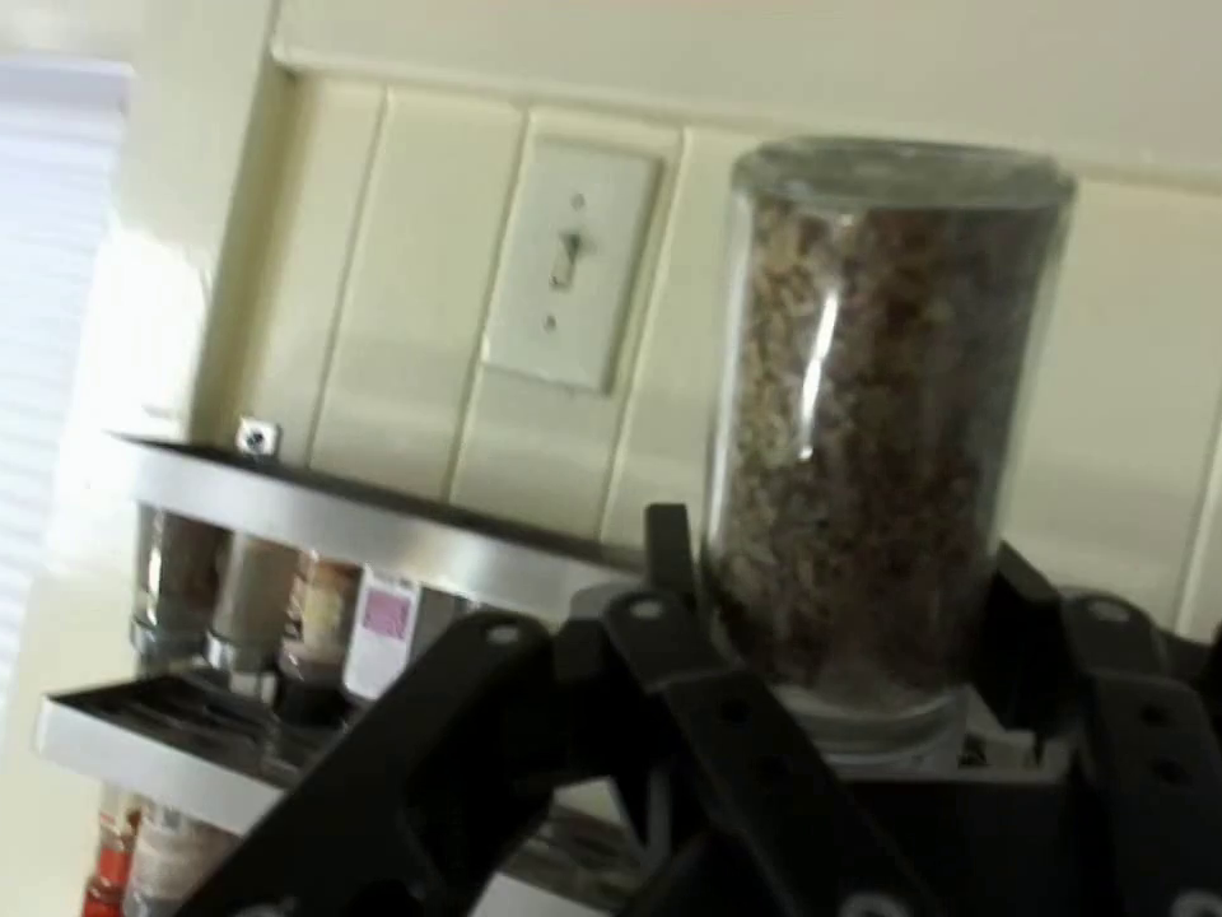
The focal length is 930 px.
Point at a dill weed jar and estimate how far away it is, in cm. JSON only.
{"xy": [899, 237], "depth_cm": 10.9}
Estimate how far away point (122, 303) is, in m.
0.52
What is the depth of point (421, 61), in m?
0.48
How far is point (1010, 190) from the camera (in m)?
0.11
